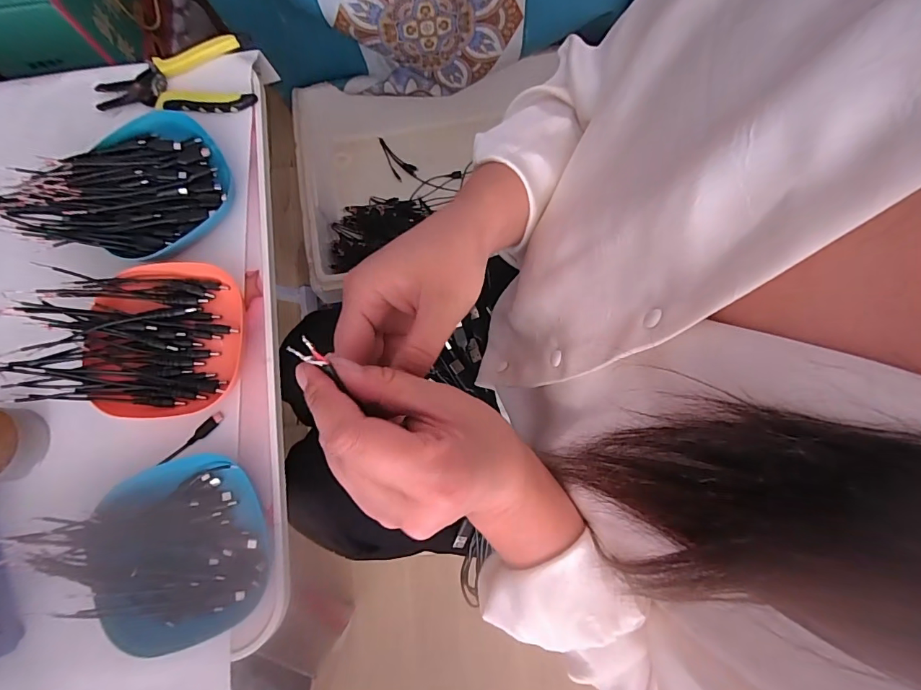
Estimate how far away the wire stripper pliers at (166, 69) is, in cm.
47.5
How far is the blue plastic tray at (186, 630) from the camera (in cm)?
36.5
